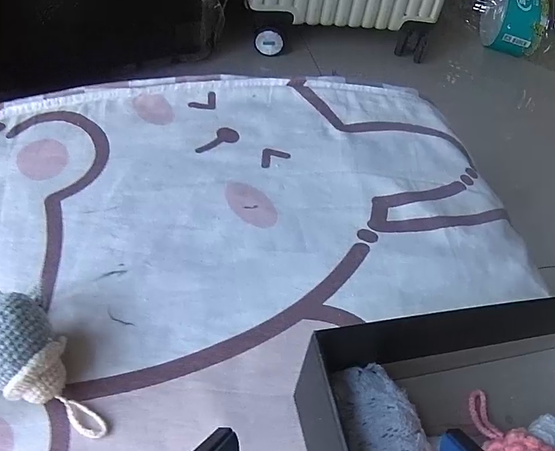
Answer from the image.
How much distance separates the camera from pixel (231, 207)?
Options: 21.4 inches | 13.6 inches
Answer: 13.6 inches
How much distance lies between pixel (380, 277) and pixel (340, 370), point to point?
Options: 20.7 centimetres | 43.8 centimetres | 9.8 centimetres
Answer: 9.8 centimetres
